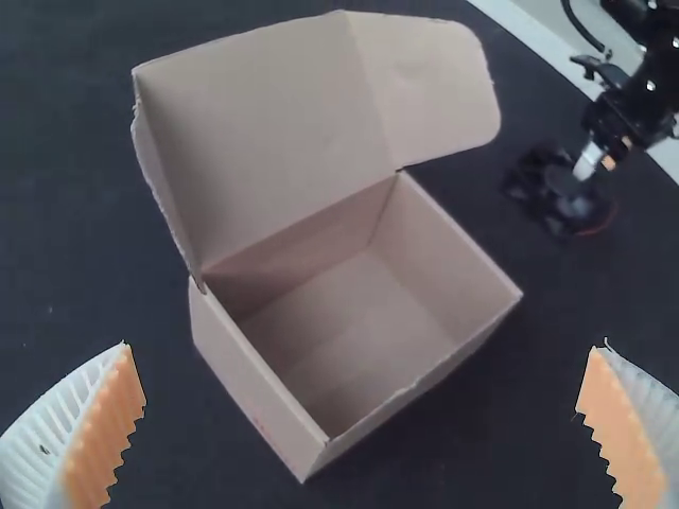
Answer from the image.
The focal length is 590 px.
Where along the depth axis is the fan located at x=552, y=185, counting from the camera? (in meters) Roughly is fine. about 0.54 meters
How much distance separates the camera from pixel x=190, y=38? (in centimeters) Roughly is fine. about 61 centimeters
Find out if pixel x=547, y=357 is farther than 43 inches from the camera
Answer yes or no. no
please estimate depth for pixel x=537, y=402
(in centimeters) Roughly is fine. about 44 centimeters
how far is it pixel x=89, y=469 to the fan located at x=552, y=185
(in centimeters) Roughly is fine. about 52 centimeters
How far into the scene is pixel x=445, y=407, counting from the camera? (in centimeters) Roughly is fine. about 42 centimeters
